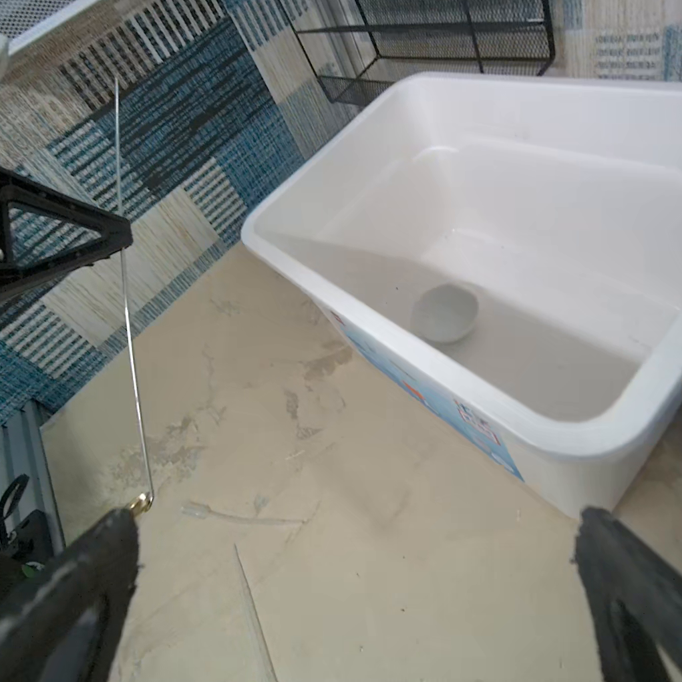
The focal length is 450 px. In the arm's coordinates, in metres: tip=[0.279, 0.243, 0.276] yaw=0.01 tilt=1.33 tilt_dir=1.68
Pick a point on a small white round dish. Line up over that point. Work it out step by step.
Small white round dish: at (444, 312)
Where the gripper would land: below the image
Offset right in the image ≈ 0.001 m
Offset up in the image ≈ 0.271 m
Image right, in the arm's axes = (cos(yaw), sin(yaw)) = (cos(0.01), sin(0.01)) = (1.000, 0.010)
Image up, in the arm's axes = (-sin(yaw), cos(yaw)) = (-0.010, 1.000)
Move = offset right × image right + offset up × image up = 0.001 × (1.000, 0.010) + 0.271 × (-0.010, 1.000) = (-0.002, 0.271) m
Target = tip + move = (0.279, 0.243) + (-0.002, 0.271) = (0.277, 0.514) m
Length of the move = √((-0.002)² + 0.271²) = 0.271 m
Lined up before the move (within 0.02 m)? 0.271 ≥ 0.02, so no
